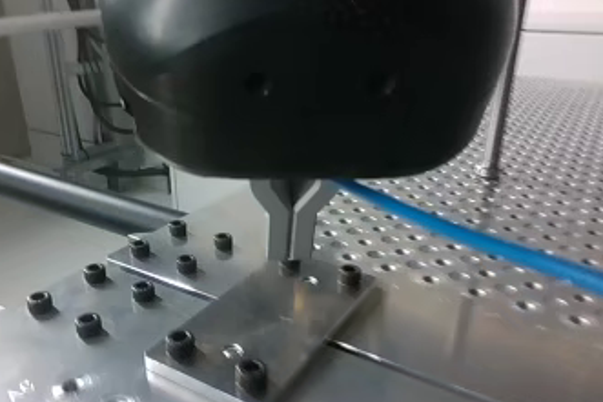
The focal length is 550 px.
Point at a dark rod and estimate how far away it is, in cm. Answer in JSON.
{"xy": [115, 213], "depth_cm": 41.0}
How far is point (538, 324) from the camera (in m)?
0.223
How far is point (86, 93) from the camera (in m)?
2.046
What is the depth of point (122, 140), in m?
2.179
